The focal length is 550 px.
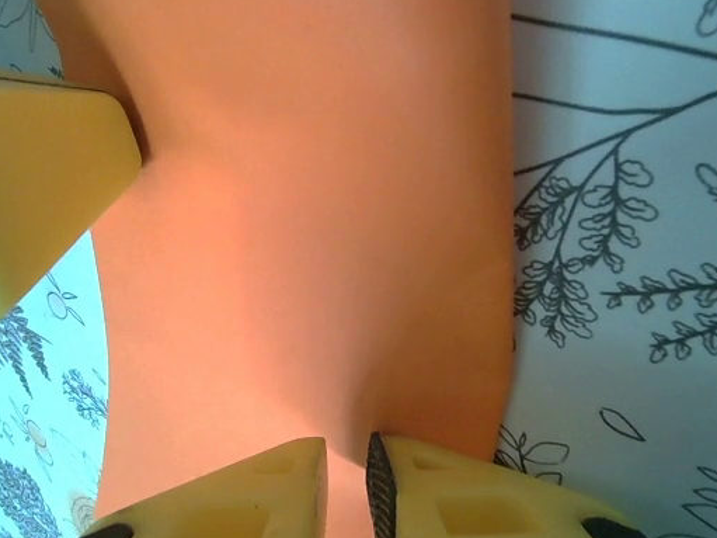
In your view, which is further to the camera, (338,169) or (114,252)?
(114,252)

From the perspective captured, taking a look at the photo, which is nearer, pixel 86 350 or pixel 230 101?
pixel 230 101

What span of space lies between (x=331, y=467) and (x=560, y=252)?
0.192ft

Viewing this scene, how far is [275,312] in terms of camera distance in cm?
9.4

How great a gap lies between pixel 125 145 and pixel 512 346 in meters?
0.07

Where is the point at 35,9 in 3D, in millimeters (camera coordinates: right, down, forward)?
(-63, -51, 103)

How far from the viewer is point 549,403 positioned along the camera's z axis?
0.239ft

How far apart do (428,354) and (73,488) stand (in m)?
0.16

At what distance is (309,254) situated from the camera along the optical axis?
0.276ft

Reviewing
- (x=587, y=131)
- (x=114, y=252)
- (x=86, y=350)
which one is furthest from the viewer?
(x=86, y=350)

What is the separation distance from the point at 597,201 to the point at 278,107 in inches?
1.72

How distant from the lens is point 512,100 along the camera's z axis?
62mm

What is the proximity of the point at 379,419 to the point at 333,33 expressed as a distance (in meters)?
0.06

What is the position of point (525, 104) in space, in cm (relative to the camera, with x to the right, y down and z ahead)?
(1.9, -1.8, 6.1)

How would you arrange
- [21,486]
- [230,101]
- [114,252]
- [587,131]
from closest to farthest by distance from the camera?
1. [587,131]
2. [230,101]
3. [114,252]
4. [21,486]

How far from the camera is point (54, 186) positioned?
0.08 m

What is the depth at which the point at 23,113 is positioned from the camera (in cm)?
7.6

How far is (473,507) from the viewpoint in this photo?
71 mm

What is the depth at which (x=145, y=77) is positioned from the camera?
0.09 m

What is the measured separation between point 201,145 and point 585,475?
0.07m

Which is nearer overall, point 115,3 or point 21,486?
point 115,3

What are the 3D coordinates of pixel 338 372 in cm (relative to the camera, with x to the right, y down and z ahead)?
(-0.3, 1.7, 8.9)

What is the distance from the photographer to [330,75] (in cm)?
7.0
